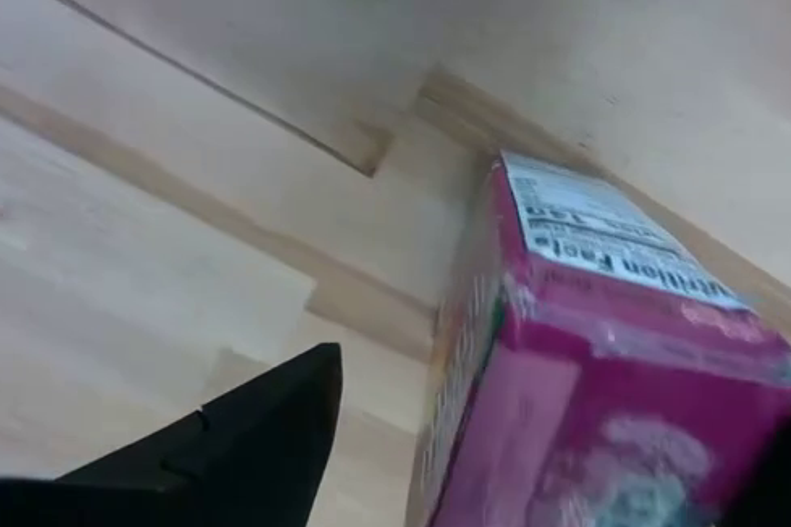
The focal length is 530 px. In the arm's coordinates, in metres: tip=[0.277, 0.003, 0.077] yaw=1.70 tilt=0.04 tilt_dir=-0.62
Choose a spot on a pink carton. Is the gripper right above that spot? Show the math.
Pink carton: at (596, 414)
Spot straight below the gripper: (514, 370)
Gap right in the image ≈ 0.008 m
Gap up in the image ≈ 0.017 m (as if seen from straight overhead; perspective puts the point's pixel below the landing spot)
Image right, in the arm's axes = (cos(yaw), sin(yaw)) = (cos(1.70), sin(1.70)) = (-0.129, 0.992)
Image up, in the arm's axes = (-sin(yaw), cos(yaw)) = (-0.992, -0.129)
Move = gap right × image right + gap up × image up = 0.008 × (-0.129, 0.992) + 0.017 × (-0.992, -0.129) = (-0.018, 0.006) m
Goal = tip + move = (0.277, 0.003) + (-0.018, 0.006) = (0.259, 0.009) m
Length of the move = √((-0.018)² + 0.006²) = 0.019 m
Lined up (within 0.02 m)? 0.019 < 0.02, so yes
